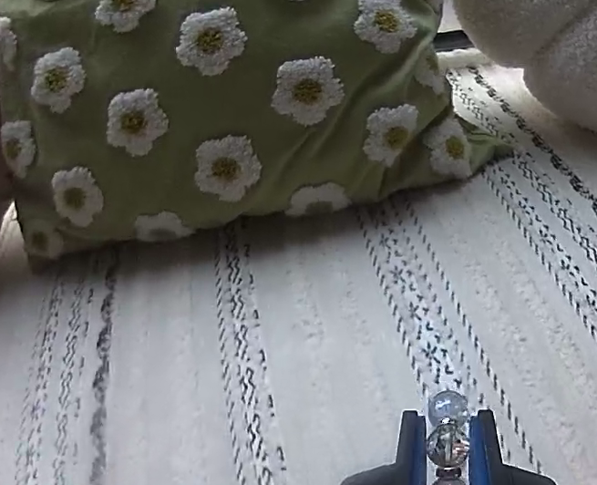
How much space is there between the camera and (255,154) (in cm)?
38.0

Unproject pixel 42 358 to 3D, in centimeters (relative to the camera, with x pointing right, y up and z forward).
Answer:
(-18.9, -7.7, 37.1)

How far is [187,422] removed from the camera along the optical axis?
306 millimetres

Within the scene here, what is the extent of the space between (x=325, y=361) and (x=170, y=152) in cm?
17.8

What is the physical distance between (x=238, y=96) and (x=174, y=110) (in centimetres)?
4.5

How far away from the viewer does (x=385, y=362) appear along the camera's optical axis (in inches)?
12.16

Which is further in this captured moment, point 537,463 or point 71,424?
point 71,424

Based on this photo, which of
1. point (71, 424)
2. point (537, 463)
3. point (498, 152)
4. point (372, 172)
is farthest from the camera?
point (498, 152)

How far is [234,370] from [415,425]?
0.749 ft

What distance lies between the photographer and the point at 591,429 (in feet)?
0.804

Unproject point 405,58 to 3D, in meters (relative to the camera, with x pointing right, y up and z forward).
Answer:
(0.071, 0.131, 0.379)

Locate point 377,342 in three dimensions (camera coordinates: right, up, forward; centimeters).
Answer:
(4.5, -5.8, 32.0)

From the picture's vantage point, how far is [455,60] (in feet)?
1.860

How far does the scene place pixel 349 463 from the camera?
0.266 m

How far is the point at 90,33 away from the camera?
366 mm

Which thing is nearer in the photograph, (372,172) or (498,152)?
(372,172)

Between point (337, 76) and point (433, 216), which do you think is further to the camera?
point (433, 216)

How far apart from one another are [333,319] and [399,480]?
0.819 ft

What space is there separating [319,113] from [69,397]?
250 millimetres

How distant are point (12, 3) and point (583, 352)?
0.474 m

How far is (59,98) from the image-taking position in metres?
0.372

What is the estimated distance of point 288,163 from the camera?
383mm

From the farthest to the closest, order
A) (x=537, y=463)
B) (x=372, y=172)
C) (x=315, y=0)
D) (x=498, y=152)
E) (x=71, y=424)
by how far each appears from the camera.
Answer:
1. (x=498, y=152)
2. (x=372, y=172)
3. (x=315, y=0)
4. (x=71, y=424)
5. (x=537, y=463)
